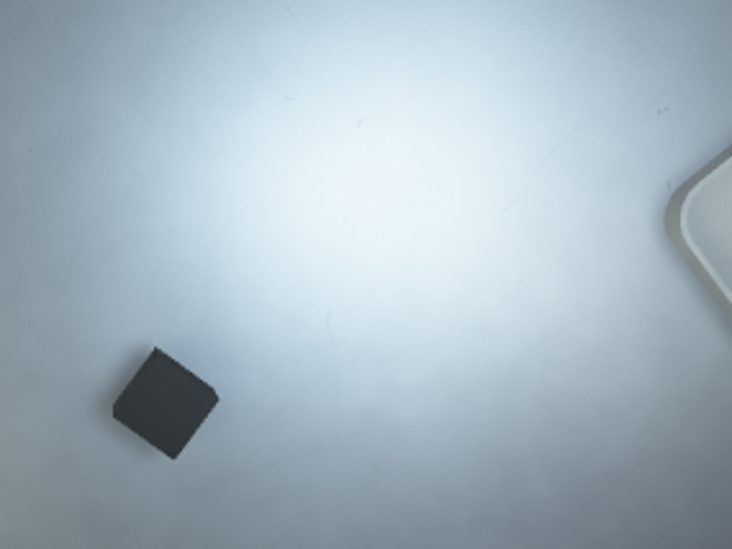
The surface at (291, 244) and the block @ (165, 404) are 78 mm apart.
Measured from the camera, the block @ (165, 404) is 384 mm away.
The photo places the surface at (589, 509) at a depth of 447 mm.
The distance from the surface at (425, 519) to the surface at (705, 288) is 137 mm.
Measured point to point, the surface at (545, 234) and the surface at (568, 386) are 58 mm apart.
From the lens, the surface at (545, 234) is about 438 mm away.
In camera coordinates, the surface at (291, 244) has a depth of 418 mm.
